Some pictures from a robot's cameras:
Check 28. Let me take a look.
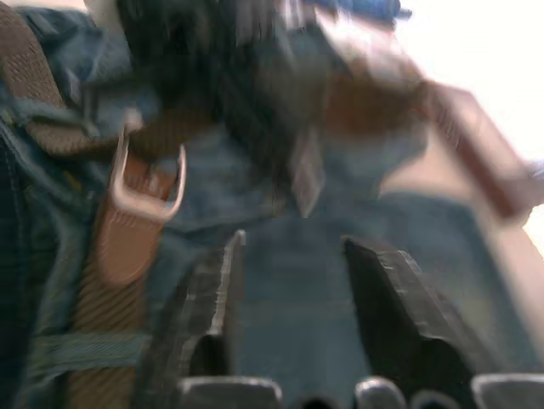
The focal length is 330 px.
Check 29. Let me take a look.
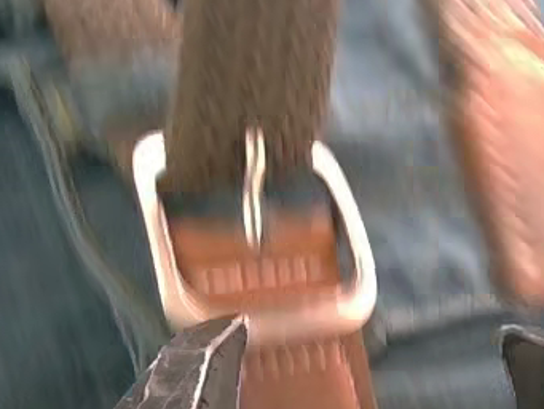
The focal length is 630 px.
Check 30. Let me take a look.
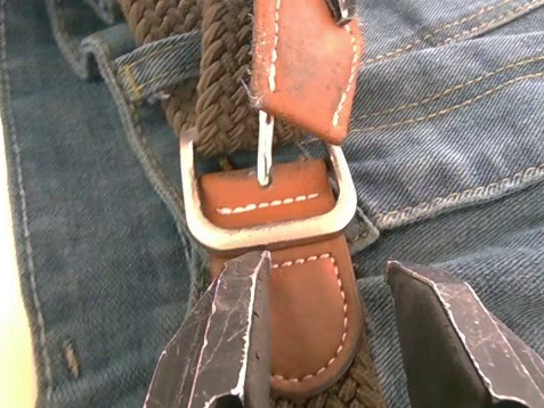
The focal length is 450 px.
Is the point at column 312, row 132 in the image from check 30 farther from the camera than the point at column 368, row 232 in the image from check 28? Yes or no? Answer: No.
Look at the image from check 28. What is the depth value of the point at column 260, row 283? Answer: ~24.1 cm.
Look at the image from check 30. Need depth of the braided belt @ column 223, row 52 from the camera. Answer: ~11.5 cm.
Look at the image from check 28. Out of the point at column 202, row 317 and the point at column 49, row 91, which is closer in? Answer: The point at column 202, row 317.
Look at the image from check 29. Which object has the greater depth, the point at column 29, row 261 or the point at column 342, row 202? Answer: The point at column 29, row 261.
